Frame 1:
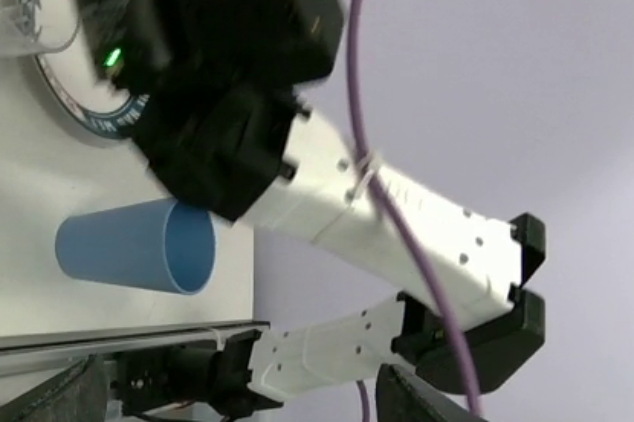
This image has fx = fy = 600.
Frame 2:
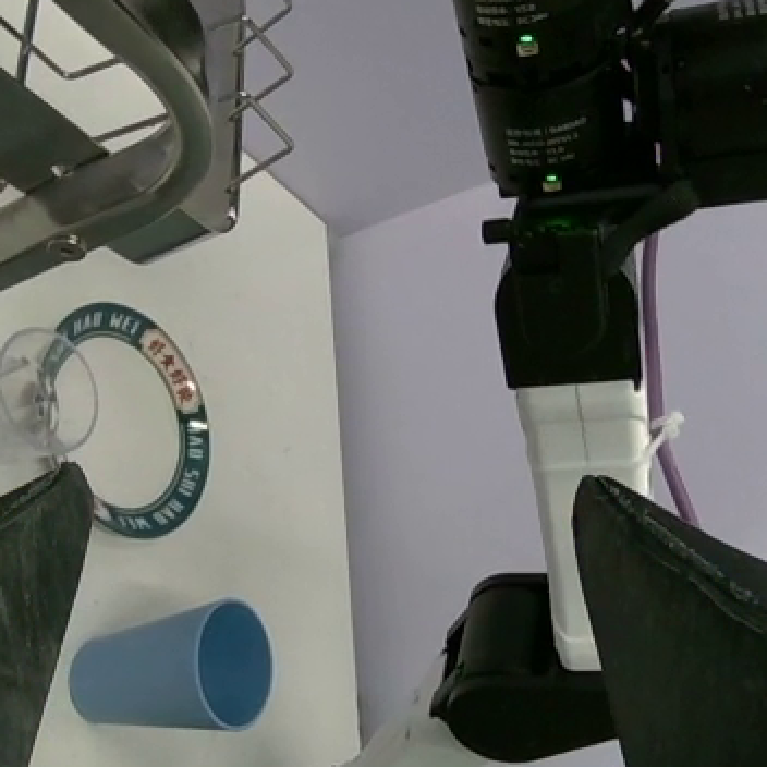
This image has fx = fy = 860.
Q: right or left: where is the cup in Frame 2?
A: left
